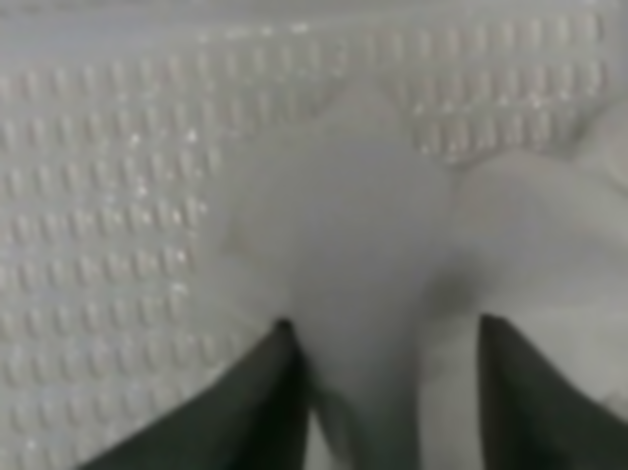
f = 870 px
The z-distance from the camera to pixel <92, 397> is 12.0 inches.
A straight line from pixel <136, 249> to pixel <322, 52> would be 3.6 inches long.
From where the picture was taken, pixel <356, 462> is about 6.3 inches away.
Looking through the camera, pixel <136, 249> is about 11.9 inches away.
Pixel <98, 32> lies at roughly 11.6 inches from the camera.
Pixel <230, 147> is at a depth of 11.7 inches.
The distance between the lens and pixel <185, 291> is 11.8 inches.
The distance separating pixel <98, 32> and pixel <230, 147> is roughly 2.2 inches.
